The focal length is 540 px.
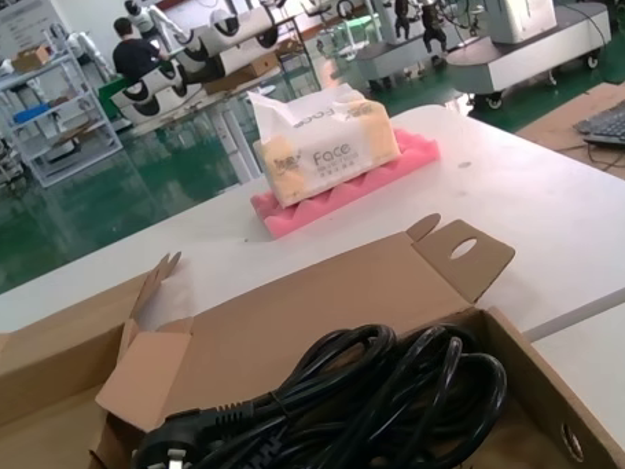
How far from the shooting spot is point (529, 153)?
0.591 metres

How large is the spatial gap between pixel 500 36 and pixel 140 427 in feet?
8.377

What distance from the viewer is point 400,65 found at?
3338 mm

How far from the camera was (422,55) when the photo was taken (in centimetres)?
329.4

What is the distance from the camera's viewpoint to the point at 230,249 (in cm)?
68.4

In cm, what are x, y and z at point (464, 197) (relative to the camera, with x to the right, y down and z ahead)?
(15.7, -3.8, 56.1)

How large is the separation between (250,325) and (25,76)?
613.1 cm

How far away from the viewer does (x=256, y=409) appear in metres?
0.295

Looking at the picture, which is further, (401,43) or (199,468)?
(401,43)

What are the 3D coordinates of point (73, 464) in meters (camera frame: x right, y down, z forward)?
(-0.195, 0.187, 0.424)

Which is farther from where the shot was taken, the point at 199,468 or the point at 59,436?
the point at 59,436

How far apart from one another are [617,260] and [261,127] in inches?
16.68

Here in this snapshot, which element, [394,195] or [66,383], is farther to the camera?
[394,195]

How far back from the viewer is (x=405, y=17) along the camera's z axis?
2661 millimetres

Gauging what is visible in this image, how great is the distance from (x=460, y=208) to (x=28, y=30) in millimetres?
6940

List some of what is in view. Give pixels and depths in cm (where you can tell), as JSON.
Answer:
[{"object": "three-pin plug", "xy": [173, 450], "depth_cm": 27.5}, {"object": "cord", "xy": [345, 417]}]

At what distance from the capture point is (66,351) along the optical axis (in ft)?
1.661

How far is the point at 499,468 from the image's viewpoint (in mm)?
287
